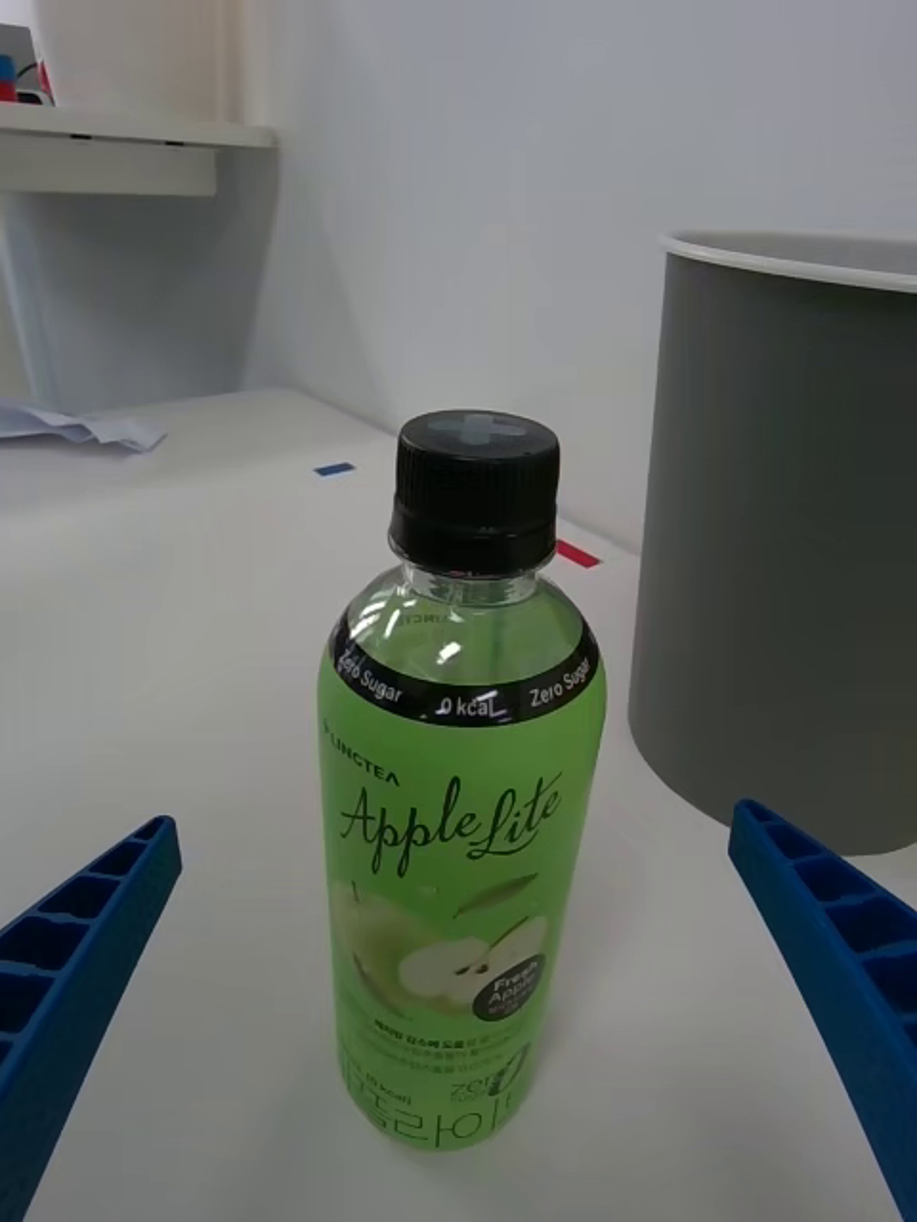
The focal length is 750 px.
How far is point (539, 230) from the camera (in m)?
0.547
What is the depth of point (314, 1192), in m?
0.208
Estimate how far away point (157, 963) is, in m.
0.265
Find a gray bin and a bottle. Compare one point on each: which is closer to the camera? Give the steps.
Gray bin: at (778, 608), depth ≈ 27.6 cm
Bottle: at (459, 728), depth ≈ 13.7 cm
Comparison: 13.7 < 27.6
Closer: bottle
